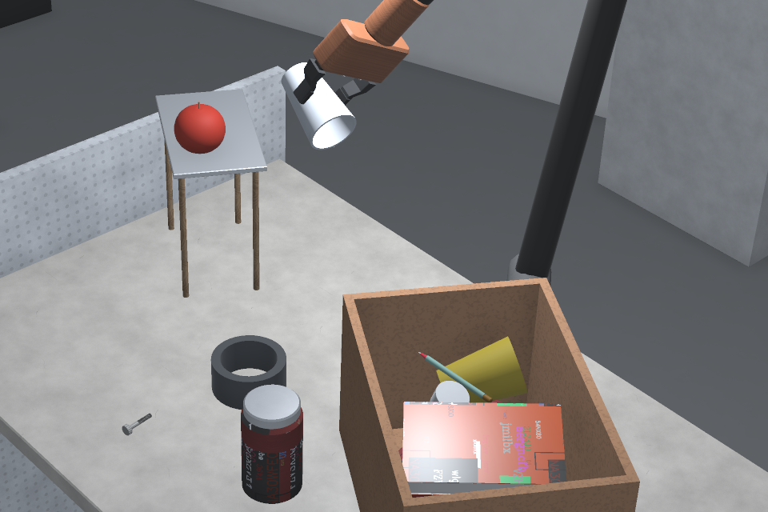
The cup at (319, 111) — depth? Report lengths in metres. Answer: 2.12
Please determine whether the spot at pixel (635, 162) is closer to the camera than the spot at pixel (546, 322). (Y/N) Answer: N
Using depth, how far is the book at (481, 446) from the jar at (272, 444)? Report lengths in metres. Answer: 0.26
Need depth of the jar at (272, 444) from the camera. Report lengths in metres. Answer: 2.00
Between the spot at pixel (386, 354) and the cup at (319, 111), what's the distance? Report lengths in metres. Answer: 0.32
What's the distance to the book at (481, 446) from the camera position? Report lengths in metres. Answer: 1.94
